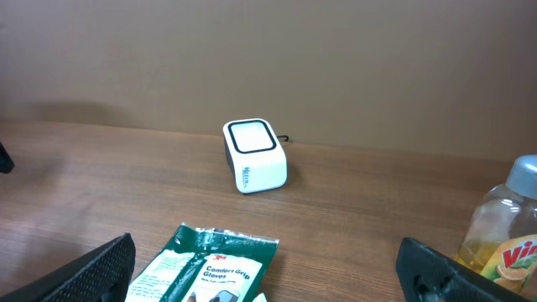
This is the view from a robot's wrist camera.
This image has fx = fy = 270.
the yellow bottle horizontal side vs hand = right
fingertips to the packet (cm) = 22
the yellow bottle depth estimate (cm) = 23
